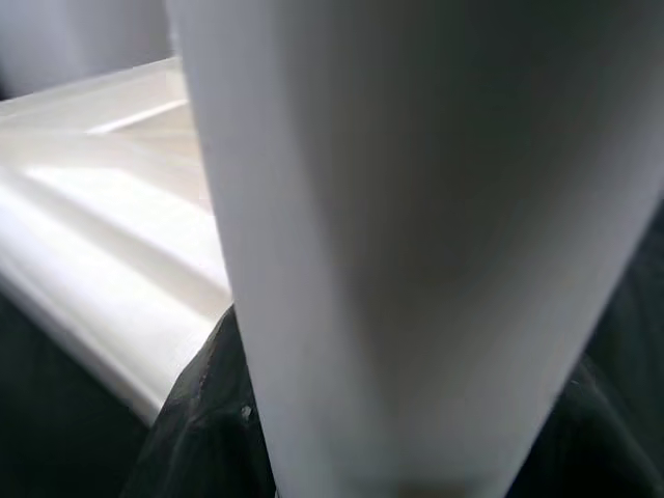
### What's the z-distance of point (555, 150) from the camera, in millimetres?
Roughly 43mm.

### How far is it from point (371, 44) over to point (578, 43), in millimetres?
Roughly 19mm.

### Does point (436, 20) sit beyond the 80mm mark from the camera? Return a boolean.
False

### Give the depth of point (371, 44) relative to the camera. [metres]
Roughly 0.04m.

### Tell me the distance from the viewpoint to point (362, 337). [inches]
Roughly 3in.

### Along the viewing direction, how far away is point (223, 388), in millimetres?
Roughly 61mm.

